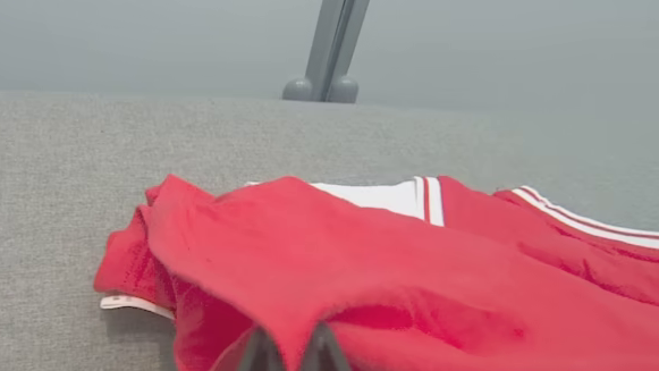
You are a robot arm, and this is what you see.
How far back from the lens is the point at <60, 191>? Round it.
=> Roughly 30 cm.
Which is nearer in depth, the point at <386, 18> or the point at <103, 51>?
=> The point at <103, 51>.
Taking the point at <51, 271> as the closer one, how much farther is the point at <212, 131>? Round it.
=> Roughly 14 cm.
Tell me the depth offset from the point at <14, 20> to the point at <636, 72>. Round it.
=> Roughly 35 cm.
